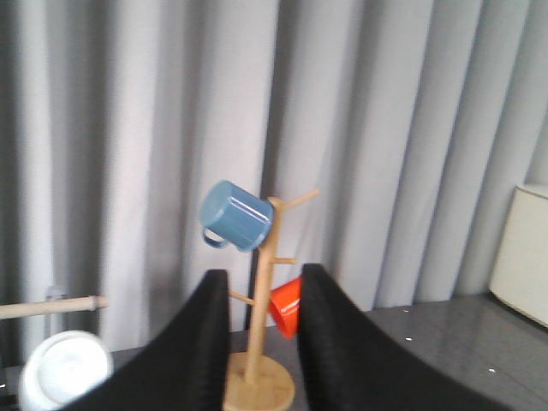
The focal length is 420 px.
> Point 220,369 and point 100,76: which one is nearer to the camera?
The nearer one is point 220,369.
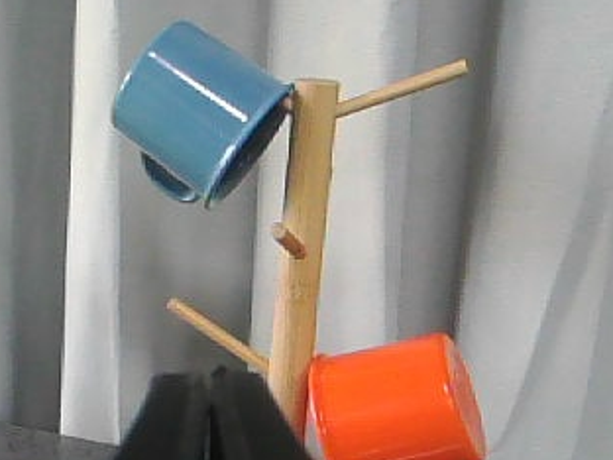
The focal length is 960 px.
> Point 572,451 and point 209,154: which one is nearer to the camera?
The nearer one is point 209,154.
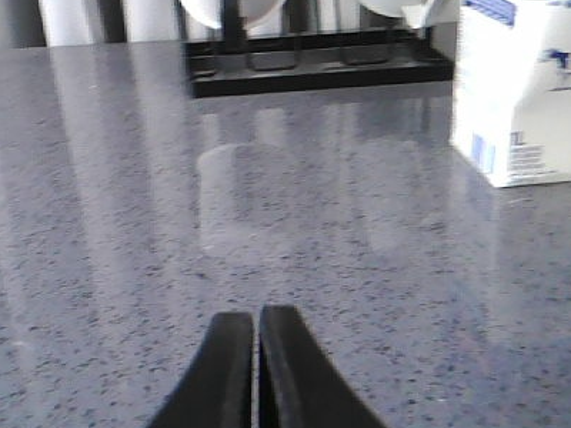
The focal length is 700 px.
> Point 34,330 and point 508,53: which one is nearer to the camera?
The nearer one is point 34,330.
